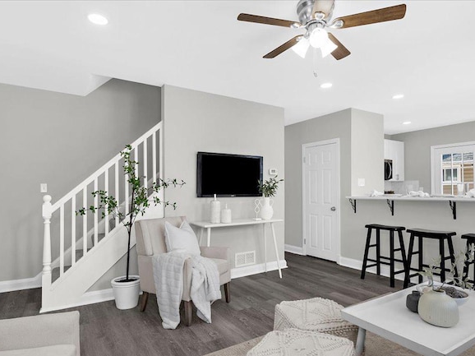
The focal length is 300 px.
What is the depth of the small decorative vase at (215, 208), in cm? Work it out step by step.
Edges: (215, 194), (215, 223)
Actual size ≈ 37.2 cm
Apparent size = 223 - 194 = 29 px
Depth = focal length × actual size / apparent size = 300 × 37.2 / 29 = 384.8 cm
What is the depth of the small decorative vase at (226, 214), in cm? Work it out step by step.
Edges: (226, 203), (226, 223)
Actual size ≈ 26.1 cm
Apparent size = 223 - 203 = 20 px
Depth = focal length × actual size / apparent size = 300 × 26.1 / 20 = 391.5 cm
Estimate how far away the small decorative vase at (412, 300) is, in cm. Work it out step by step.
Edges: (415, 290), (411, 312)
Actual size ≈ 13.7 cm
Apparent size = √((415 - 411)² + (312 - 290)²) = 22 px
Depth = focal length × actual size / apparent size = 300 × 13.7 / 22 = 186.8 cm
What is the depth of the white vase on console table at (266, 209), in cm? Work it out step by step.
Edges: (266, 196), (266, 220)
Actual size ≈ 32.7 cm
Apparent size = 220 - 196 = 24 px
Depth = focal length × actual size / apparent size = 300 × 32.7 / 24 = 408.8 cm
